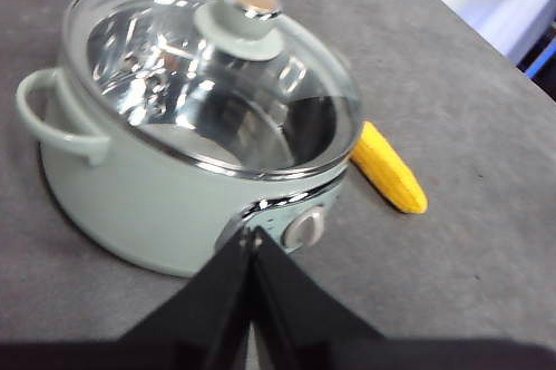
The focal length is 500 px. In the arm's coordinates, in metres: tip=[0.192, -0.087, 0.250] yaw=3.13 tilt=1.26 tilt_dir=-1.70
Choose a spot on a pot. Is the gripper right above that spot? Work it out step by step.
Pot: at (164, 196)
Going straight down, the gripper lands: below the picture
Gap right in the picture ≈ -0.009 m
Gap up in the picture ≈ 0.139 m
Picture right, in the arm's axes = (cos(yaw), sin(yaw)) = (cos(3.13), sin(3.13)) = (-1.000, 0.012)
Picture up, in the arm's axes = (-sin(yaw), cos(yaw)) = (-0.012, -1.000)
Move = gap right × picture right + gap up × picture up = -0.009 × (-1.000, 0.012) + 0.139 × (-0.012, -1.000) = (0.007, -0.139) m
Goal = tip + move = (0.192, -0.087) + (0.007, -0.139) = (0.199, -0.226) m
Distance to move = √(0.007² + (-0.139)²) = 0.139 m
Lined up (within 0.02 m)? 0.139 ≥ 0.02, so no
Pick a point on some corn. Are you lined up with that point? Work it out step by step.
Corn: at (390, 168)
Going straight down, the gripper lands: below the picture
Gap right in the picture ≈ 0.234 m
Gap up in the picture ≈ 0.320 m
Picture right, in the arm's axes = (cos(yaw), sin(yaw)) = (cos(3.13), sin(3.13)) = (-1.000, 0.012)
Picture up, in the arm's axes = (-sin(yaw), cos(yaw)) = (-0.012, -1.000)
Move = gap right × picture right + gap up × picture up = 0.234 × (-1.000, 0.012) + 0.320 × (-0.012, -1.000) = (-0.238, -0.317) m
Goal = tip + move = (0.192, -0.087) + (-0.238, -0.317) = (-0.046, -0.404) m
Distance to move = √((-0.238)² + (-0.317)²) = 0.396 m
Lined up (within 0.02 m)? 0.396 ≥ 0.02, so no
